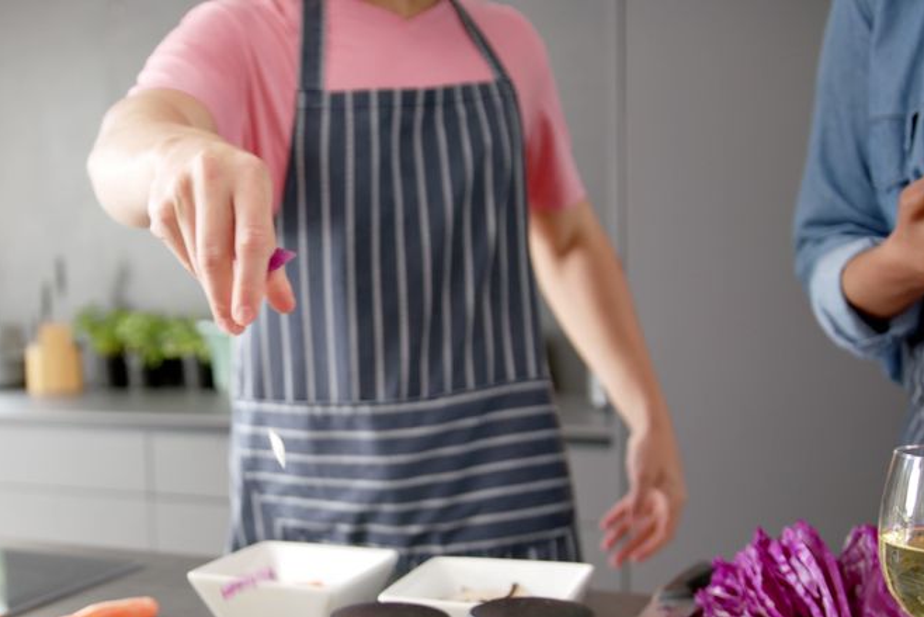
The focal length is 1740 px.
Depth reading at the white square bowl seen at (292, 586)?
137cm.
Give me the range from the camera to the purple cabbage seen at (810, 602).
131cm.
